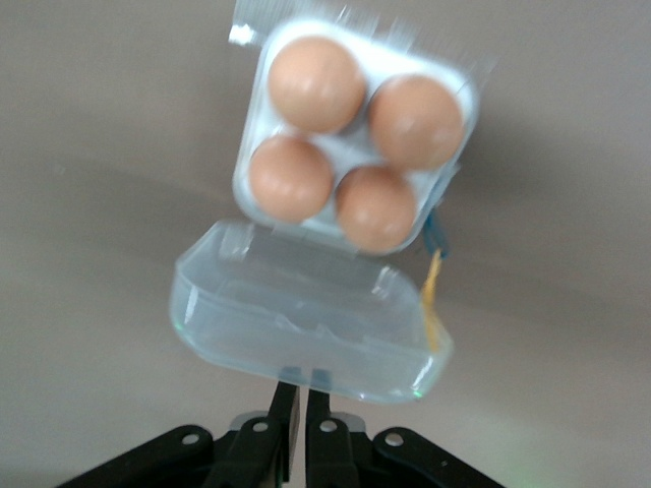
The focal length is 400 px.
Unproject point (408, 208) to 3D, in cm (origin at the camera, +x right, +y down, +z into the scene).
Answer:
(4.0, -2.0, 19.9)

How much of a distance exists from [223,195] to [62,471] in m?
0.395

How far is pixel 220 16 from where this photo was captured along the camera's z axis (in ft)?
0.640

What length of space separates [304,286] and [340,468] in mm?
146

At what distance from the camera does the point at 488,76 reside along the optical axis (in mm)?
206

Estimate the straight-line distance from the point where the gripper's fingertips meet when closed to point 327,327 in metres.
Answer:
0.047

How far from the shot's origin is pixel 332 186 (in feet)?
0.660

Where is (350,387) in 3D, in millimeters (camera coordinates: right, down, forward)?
(9, 57, 161)

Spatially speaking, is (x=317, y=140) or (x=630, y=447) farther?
(x=630, y=447)

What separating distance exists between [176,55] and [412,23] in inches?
4.80

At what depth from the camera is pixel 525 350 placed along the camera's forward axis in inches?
12.32

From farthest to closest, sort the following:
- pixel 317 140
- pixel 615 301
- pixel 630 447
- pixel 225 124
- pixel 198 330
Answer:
pixel 630 447
pixel 615 301
pixel 225 124
pixel 317 140
pixel 198 330

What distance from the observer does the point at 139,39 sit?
0.201 metres

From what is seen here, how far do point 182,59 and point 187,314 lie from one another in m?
0.138

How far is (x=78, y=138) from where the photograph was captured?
22.9cm

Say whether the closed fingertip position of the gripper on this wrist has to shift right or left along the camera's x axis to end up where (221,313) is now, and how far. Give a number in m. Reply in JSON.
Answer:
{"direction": "left", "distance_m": 0.032}

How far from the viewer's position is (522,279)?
276 millimetres

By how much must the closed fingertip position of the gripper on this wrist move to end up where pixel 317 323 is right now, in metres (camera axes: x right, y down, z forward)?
(0.005, -0.022, 0.048)

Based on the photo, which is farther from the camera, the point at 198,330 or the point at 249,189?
the point at 249,189

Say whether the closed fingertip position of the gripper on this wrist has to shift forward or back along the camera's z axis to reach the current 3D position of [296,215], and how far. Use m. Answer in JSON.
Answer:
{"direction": "forward", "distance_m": 0.031}

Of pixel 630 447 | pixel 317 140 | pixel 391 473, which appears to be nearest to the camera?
pixel 391 473

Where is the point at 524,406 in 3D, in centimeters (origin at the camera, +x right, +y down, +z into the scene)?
(17.5, 14.2, 35.1)

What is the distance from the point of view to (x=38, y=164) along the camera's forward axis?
23.8 centimetres

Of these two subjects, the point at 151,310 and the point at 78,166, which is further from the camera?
the point at 151,310

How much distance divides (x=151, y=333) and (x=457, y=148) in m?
0.265

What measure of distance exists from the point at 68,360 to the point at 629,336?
0.453 metres

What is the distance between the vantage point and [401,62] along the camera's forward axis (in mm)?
181
